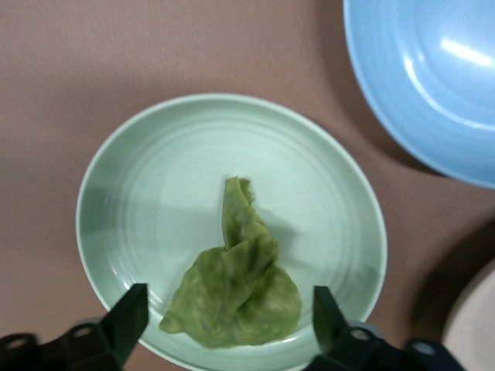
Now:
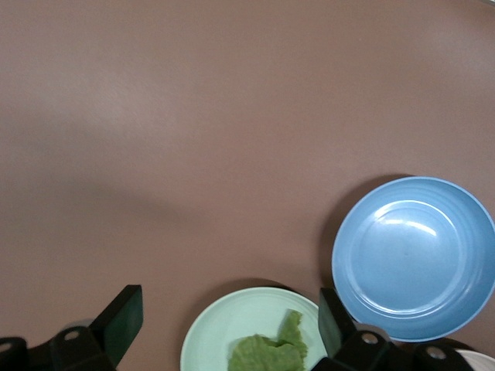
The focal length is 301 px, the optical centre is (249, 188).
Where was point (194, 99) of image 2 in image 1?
out of view
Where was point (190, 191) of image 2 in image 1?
out of view
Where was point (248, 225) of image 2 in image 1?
out of view
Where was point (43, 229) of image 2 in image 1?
out of view
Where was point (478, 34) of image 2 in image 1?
out of view
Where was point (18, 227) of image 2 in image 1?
out of view
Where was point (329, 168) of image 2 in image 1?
out of view
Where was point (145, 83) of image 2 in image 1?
out of view
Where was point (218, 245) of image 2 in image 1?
[110, 32]
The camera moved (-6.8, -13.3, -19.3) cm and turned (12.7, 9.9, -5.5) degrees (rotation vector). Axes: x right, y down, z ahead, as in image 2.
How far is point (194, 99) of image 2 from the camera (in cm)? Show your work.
In image 1: out of view, so can't triangulate
Depth ≈ 35.8 cm
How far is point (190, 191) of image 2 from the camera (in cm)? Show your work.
In image 1: out of view, so can't triangulate
Depth ≈ 36.7 cm
